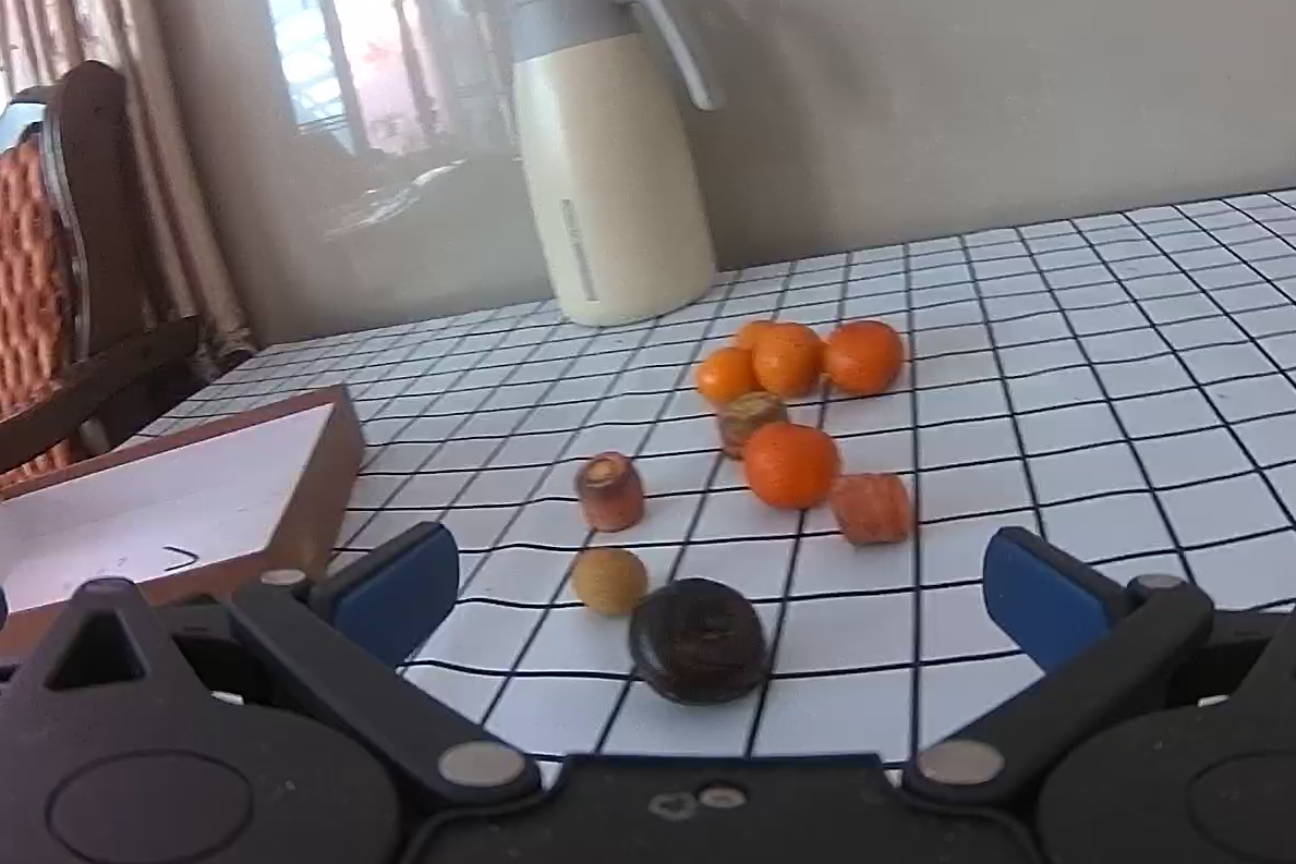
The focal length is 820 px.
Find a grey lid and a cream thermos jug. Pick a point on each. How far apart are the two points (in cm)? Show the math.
Grey lid: at (570, 10), depth ≈ 55.6 cm
Cream thermos jug: at (613, 187), depth ≈ 58.8 cm
Gap across the image ≈ 13.4 cm
Depth gap = 58.8 - 55.6 = 3.2 cm
Total distance = √(gap across the image² + depth gap²) = √(13.4² + 3.2²) = 13.8 cm
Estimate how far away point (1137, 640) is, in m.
0.072
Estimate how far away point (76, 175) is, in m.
0.682
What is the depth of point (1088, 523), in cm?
27.2
